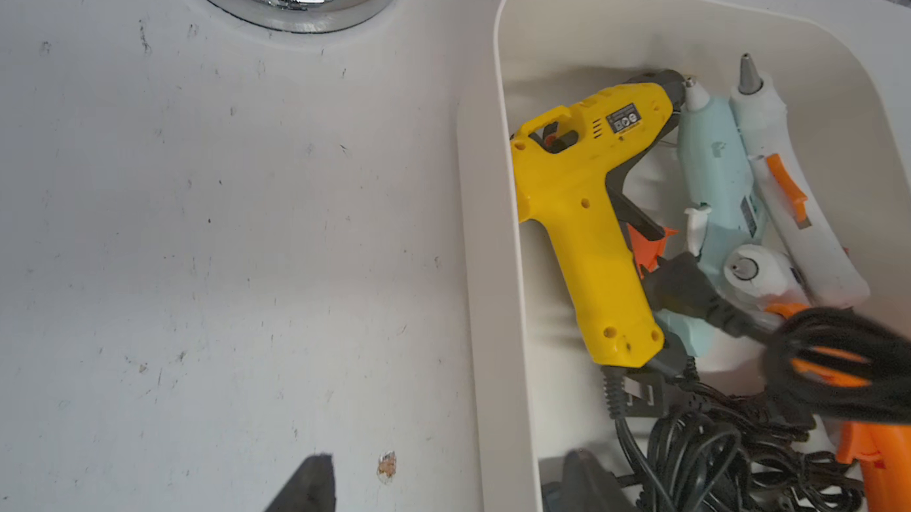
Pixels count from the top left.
How far are the pincers' tips from the yellow gun?
[a] 17.0 centimeters [b] 33.8 centimeters [c] 24.0 centimeters
a

